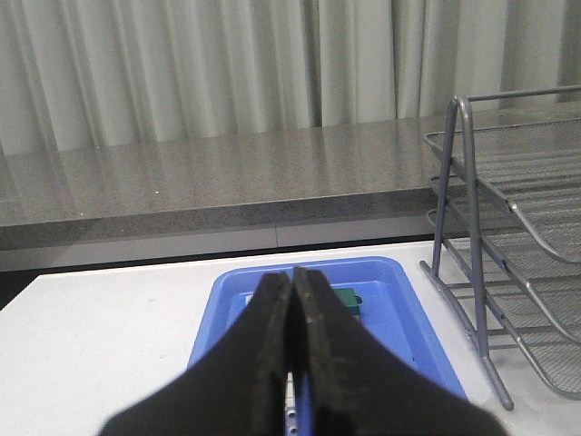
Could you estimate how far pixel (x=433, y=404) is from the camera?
6.4 cm

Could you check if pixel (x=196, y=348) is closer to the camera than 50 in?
yes

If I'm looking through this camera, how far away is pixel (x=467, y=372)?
45.8 cm

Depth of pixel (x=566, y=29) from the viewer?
117.9 cm

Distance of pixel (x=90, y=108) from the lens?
128.2 cm

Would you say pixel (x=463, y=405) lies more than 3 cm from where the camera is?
yes

